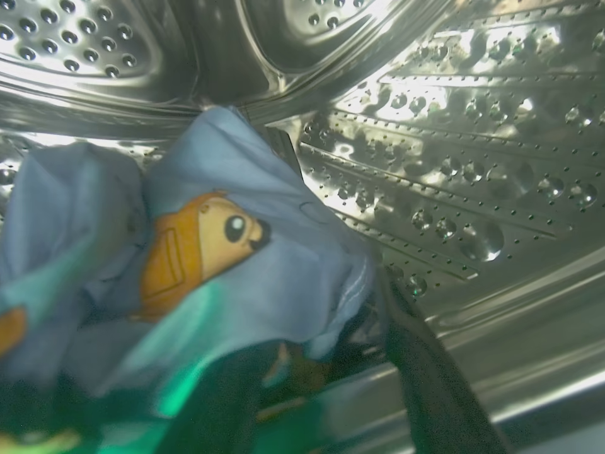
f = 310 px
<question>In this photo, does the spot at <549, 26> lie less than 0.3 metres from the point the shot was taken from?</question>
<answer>Yep.</answer>
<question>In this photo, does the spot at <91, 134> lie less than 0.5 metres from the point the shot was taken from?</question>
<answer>Yep.</answer>
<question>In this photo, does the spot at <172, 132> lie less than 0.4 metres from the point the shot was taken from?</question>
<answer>Yep.</answer>
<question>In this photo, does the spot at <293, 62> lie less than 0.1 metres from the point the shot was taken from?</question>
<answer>Nope.</answer>
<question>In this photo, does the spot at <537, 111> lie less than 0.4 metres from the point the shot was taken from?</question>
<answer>Yep.</answer>
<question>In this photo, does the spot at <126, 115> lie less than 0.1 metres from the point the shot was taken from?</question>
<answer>Nope.</answer>
